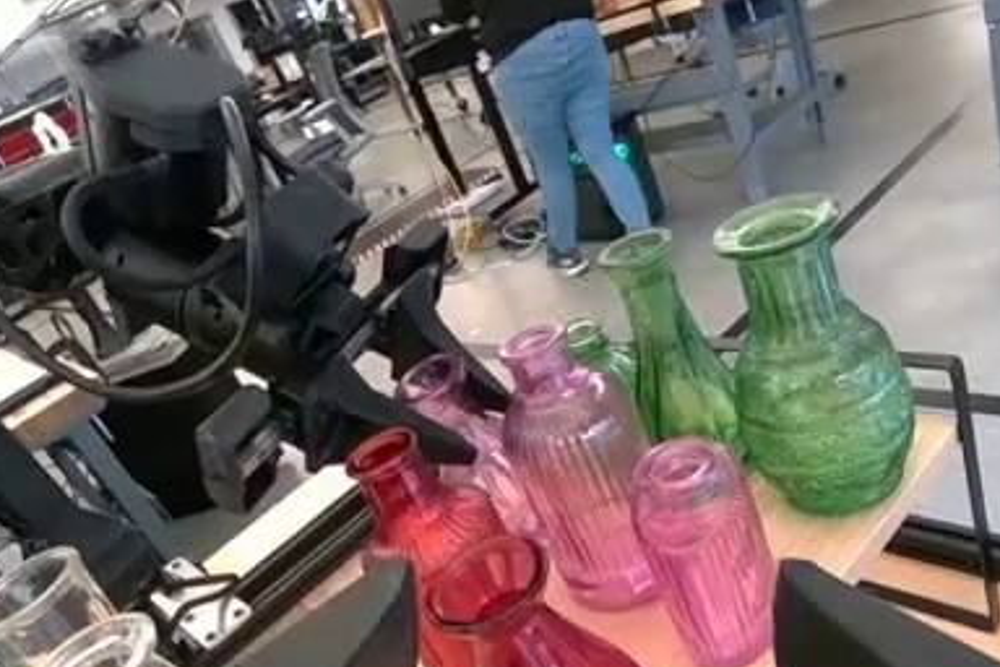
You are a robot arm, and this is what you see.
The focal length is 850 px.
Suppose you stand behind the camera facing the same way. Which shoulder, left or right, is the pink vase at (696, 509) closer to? Right
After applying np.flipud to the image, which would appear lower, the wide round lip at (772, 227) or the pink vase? The wide round lip
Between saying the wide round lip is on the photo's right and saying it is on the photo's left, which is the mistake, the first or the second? The second
